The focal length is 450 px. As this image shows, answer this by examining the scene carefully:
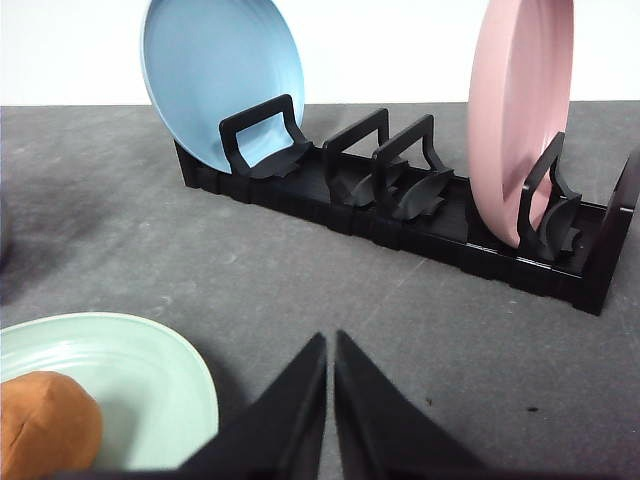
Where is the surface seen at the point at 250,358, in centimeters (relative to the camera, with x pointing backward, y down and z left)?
(-28.1, 7.4, 4.8)

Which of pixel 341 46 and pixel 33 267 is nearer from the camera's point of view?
pixel 33 267

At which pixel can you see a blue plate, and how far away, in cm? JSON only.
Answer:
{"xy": [221, 75], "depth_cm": 46.7}

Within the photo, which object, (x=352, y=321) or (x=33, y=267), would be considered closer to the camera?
(x=352, y=321)

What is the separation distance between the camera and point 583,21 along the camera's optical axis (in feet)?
1.94

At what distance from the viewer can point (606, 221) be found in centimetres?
27.6

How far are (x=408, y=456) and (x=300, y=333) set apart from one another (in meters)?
0.23

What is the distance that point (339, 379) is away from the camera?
0.10 metres

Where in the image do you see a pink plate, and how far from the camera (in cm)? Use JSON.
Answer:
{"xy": [515, 111], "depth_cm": 35.1}

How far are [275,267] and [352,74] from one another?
430 mm

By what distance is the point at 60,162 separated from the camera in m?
0.57

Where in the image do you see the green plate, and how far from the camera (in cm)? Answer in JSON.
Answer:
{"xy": [151, 371], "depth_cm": 26.4}

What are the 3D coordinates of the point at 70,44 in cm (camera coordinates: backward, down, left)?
(-73.2, -31.4, 41.7)

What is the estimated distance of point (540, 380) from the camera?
10.05 inches

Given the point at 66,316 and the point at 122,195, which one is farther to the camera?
the point at 122,195

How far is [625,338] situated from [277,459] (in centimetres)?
28.4

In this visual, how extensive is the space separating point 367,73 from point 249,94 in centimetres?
25.2

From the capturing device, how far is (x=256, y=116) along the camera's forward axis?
1.512 ft

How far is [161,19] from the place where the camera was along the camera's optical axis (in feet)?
1.33

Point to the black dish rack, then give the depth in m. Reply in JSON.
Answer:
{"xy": [400, 205], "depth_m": 0.370}

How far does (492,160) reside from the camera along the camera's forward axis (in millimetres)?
255
